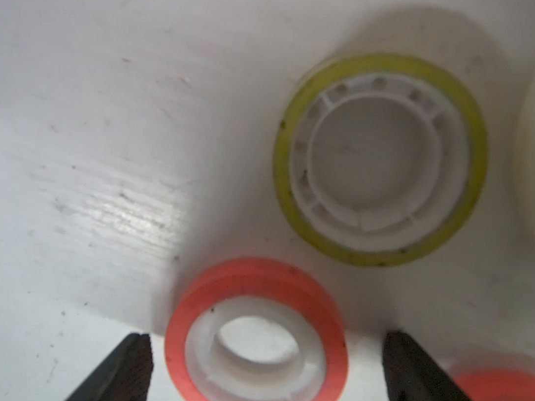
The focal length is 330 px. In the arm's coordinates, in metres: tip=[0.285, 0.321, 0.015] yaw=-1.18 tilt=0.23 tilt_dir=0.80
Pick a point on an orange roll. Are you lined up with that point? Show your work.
Orange roll: pixel (201, 307)
Going straight down, the gripper lands at: (268, 335)
Offset right in the picture ≈ -0.018 m
Offset up in the picture ≈ 0.013 m
Picture right, in the arm's axes = (cos(yaw), sin(yaw)) = (cos(-1.18), sin(-1.18)) = (0.381, -0.925)
Picture up, in the arm's axes = (-sin(yaw), cos(yaw)) = (0.925, 0.381)
Move = offset right · picture right + offset up · picture up = -0.018 · (0.381, -0.925) + 0.013 · (0.925, 0.381) = (0.005, 0.022) m
New position = tip + move = (0.285, 0.321) + (0.005, 0.022) = (0.290, 0.343) m
Distance to move = √(0.005² + 0.022²) = 0.023 m
Lined up (within 0.02 m)? 0.023 ≥ 0.02, so no
